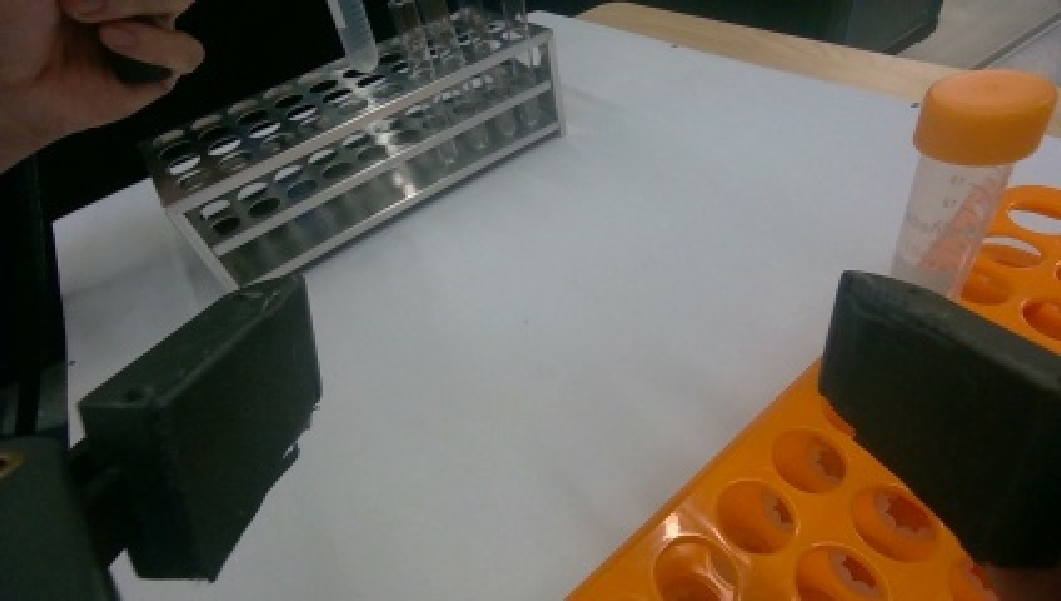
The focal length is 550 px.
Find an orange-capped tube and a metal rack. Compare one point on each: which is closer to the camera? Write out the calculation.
Orange-capped tube: pixel (984, 106), depth: about 10.3 cm
Metal rack: pixel (359, 128), depth: about 30.2 cm
Compare the depths: 10.3 < 30.2
Closer: orange-capped tube
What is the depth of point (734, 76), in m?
0.41
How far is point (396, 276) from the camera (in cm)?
31.0
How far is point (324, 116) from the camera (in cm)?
30.8
